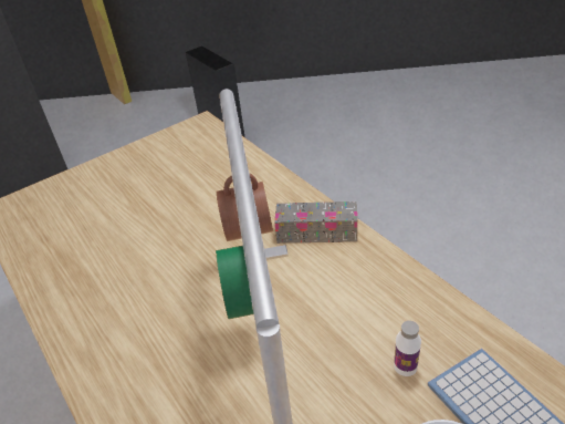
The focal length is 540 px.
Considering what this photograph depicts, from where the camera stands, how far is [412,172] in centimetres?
250.7

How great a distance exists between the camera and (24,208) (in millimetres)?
1457

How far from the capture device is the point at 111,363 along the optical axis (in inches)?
41.29

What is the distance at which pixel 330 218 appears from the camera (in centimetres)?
122.2

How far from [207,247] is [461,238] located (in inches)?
49.03

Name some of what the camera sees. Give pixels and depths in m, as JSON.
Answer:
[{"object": "bottle", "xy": [407, 349], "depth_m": 0.926}, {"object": "box", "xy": [316, 221], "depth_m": 1.221}]

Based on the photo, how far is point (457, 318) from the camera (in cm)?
106.6

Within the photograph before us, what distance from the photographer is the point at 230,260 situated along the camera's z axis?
0.67 meters

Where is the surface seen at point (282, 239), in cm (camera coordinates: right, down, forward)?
(0.0, 6.5, 126.3)

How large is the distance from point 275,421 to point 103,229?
84.6 centimetres

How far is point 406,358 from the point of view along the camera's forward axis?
942 millimetres

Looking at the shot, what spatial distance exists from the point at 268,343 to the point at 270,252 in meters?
0.66

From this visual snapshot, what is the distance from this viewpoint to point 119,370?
1.03 m

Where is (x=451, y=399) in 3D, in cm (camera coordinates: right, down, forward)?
(28.9, 32.0, 91.9)
